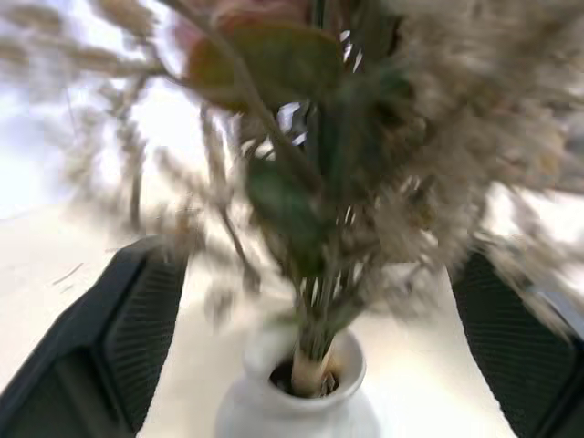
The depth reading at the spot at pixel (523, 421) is 6.7cm.
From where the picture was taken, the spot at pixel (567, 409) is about 6.1cm away.
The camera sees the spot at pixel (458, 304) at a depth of 9.2cm.
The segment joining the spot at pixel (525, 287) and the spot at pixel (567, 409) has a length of 2.1cm.
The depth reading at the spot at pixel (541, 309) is 6.5cm.
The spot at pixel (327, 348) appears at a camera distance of 15.1cm.
